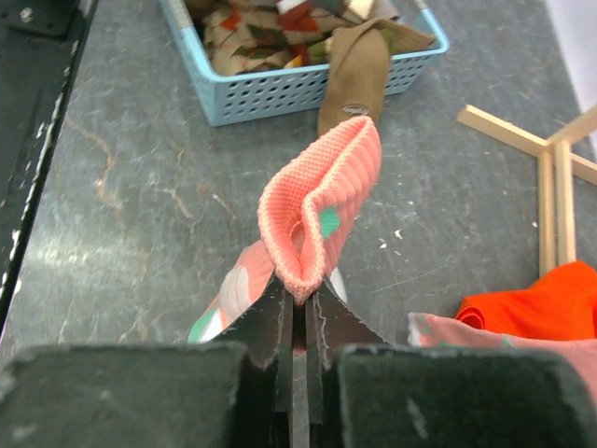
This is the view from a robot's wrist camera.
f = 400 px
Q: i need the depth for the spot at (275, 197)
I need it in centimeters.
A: ~13.4 cm
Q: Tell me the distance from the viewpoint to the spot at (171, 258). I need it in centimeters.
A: ~36.6 cm
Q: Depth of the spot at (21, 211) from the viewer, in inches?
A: ~13.6 in
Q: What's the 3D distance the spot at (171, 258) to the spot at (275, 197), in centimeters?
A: ~25.9 cm
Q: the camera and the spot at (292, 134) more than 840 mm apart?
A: no
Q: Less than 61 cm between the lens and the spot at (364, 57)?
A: yes
